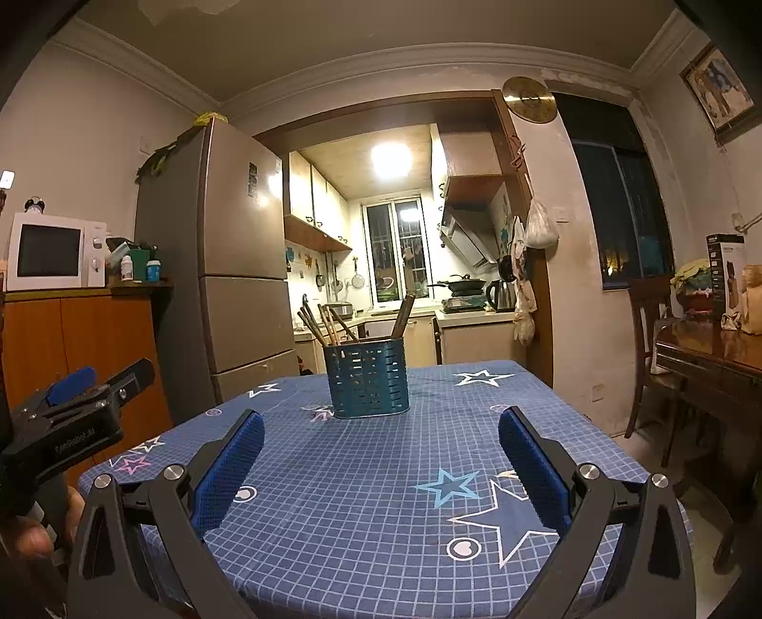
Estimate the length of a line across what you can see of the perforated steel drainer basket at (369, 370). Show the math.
Actual size ~ 14.5 cm
Opposite edges: (328, 382), (406, 373)
Size in pixels = sqrt((406 - 328)**2 + (382 - 373)**2) = 79 px
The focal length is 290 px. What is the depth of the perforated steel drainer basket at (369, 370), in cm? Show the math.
Depth = focal length * actual size / size in pixels = 290 * 14.5 / 79 = 53.2 cm
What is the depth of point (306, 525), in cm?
23.3
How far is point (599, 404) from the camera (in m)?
1.30
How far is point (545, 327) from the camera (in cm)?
135.5
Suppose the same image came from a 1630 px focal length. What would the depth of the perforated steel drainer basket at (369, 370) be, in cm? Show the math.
Depth = focal length * actual size / size in pixels = 1630 * 14.5 / 79 = 299.2 cm
